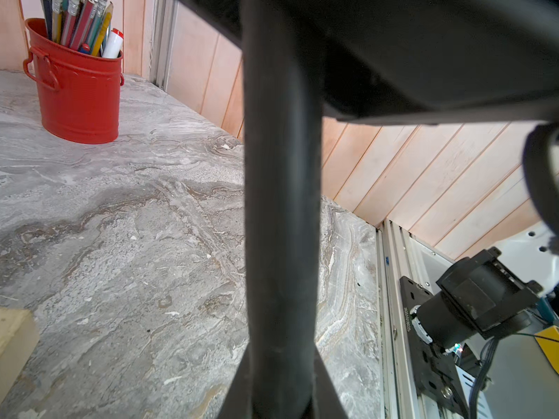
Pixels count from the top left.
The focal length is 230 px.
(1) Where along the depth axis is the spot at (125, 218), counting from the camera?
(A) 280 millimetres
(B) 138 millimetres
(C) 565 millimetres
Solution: (A)
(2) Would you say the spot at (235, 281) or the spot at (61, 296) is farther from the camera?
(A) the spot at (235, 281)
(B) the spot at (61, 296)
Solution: (A)
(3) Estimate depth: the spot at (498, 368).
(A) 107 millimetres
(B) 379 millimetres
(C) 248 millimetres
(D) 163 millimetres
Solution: (B)
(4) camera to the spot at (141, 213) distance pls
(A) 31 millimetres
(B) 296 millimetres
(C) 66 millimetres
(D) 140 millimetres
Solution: (B)
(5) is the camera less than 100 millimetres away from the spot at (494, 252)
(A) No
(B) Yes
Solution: (A)
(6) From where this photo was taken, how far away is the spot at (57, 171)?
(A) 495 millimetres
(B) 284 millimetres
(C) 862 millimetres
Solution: (B)
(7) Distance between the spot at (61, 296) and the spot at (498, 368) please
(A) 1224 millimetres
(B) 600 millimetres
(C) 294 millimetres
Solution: (B)
